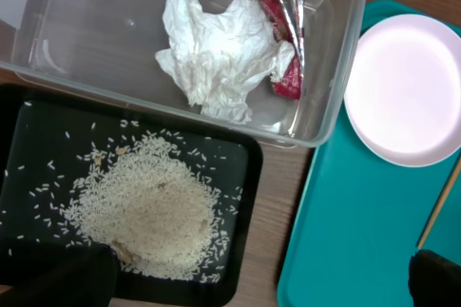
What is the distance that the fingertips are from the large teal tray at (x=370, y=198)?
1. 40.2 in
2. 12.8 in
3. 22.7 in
2

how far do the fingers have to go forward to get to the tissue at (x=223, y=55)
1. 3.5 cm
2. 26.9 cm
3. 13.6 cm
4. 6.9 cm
2

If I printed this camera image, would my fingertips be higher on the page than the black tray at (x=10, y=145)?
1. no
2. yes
1

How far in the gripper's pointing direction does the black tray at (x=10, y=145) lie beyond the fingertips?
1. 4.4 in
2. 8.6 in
2

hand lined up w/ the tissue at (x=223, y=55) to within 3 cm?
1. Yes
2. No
2

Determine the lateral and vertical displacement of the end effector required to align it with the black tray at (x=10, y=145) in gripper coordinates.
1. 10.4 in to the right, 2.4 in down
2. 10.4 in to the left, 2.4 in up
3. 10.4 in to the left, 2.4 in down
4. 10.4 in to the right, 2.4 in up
3

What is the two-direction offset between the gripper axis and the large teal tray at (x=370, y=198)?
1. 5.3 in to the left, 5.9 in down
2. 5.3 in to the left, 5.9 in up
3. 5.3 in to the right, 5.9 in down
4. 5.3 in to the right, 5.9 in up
3

